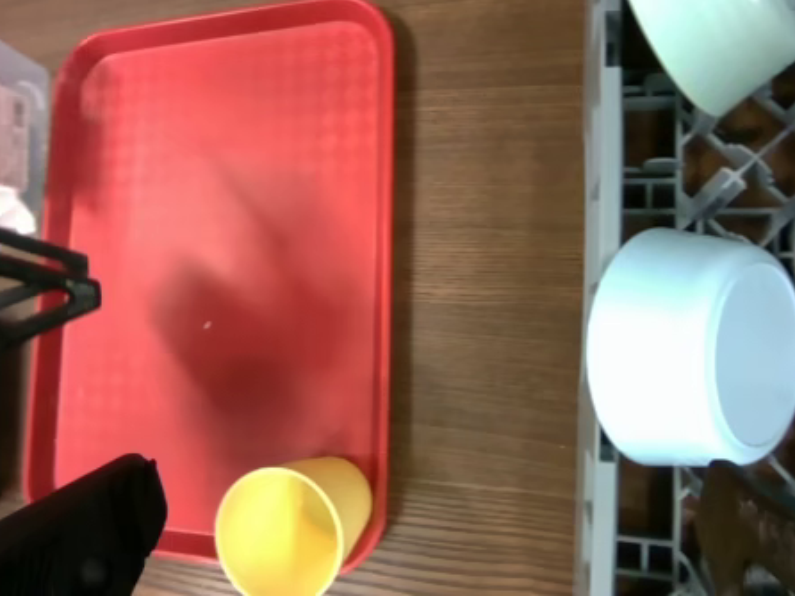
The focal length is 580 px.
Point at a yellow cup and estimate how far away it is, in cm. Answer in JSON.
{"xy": [293, 514], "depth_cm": 37.3}
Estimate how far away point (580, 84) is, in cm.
38.7
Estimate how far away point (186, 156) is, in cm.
45.8
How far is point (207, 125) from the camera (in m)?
0.46
